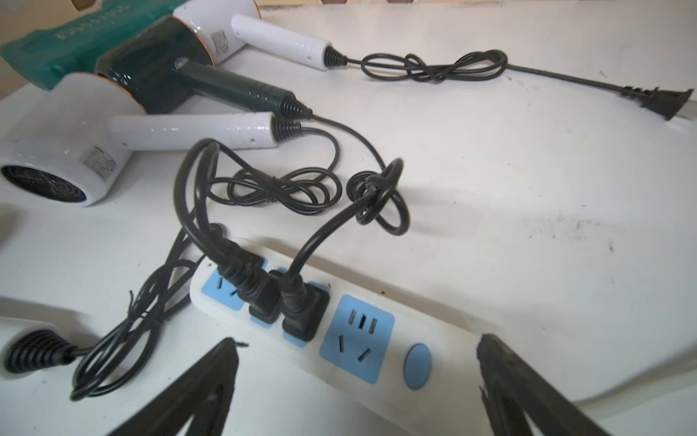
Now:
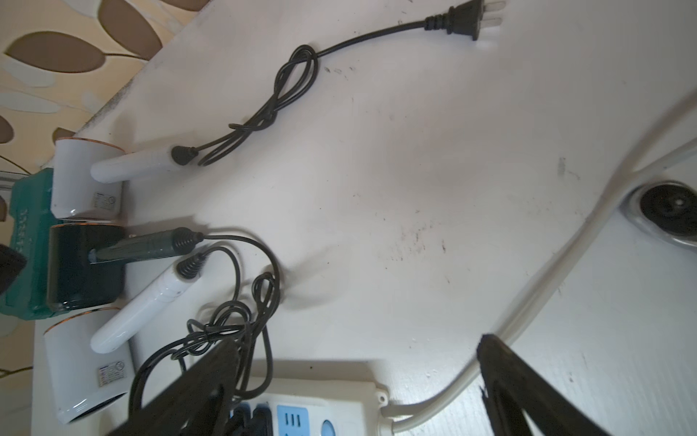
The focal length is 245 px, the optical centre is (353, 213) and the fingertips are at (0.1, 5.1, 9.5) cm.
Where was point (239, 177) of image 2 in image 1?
[378, 100]
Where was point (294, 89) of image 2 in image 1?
[474, 71]
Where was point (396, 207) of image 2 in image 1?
[557, 192]
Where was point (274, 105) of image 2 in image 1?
[450, 72]
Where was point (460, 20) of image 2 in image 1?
[663, 100]
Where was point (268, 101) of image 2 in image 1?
[447, 66]
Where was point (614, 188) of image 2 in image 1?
out of view
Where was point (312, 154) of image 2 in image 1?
[470, 118]
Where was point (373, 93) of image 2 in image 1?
[554, 109]
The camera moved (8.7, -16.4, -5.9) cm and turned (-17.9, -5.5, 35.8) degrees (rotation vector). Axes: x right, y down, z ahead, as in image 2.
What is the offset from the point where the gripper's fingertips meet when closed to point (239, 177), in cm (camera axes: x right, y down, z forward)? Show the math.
Match in image 1: (378, 100)
Lens distortion: small
Without the rotation = (378, 100) rotated by (17.9, 5.5, -35.8) degrees = (294, -6)
Disparity in y = -6 - 177 = -183 px
Pixels from centre = -6 - 213 = -219 px
Depth = (focal length * move down - pixels from centre * move ahead) / disparity = (245 * (-16.4) - (-219) * (-5.9)) / (-183) = (-4018 - 1292.1) / (-183) = -5310.1 / (-183) = 29.0 cm
Right of the camera ≈ -13.6 cm
Down from the camera ≈ -4.0 cm
From the fingertips = (right, down, depth) - fingertips = (-13.6, -4.0, 29.0) - (0.1, 5.1, 9.5) = (-13.7, -9.1, 19.5) cm
Between the fingers? no
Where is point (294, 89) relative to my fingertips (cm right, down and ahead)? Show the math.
Match in image 1: (474, 71)
Lens distortion: small
Without the rotation = (474, 71) rotated by (17.9, 5.5, -35.8) degrees = (371, -145)
Disparity in y = -145 - 89 = -234 px
Pixels from centre = -145 - 213 = -358 px
Depth = (focal length * move down - pixels from centre * move ahead) / disparity = (245 * (-16.4) - (-358) * (-5.9)) / (-234) = (-4018 - 2112.2) / (-234) = -6130.2 / (-234) = 26.2 cm
Right of the camera ≈ -6.4 cm
Down from the camera ≈ -12.4 cm
From the fingertips = (right, down, depth) - fingertips = (-6.4, -12.4, 26.2) - (0.1, 5.1, 9.5) = (-6.5, -17.5, 16.7) cm
Between the fingers? no
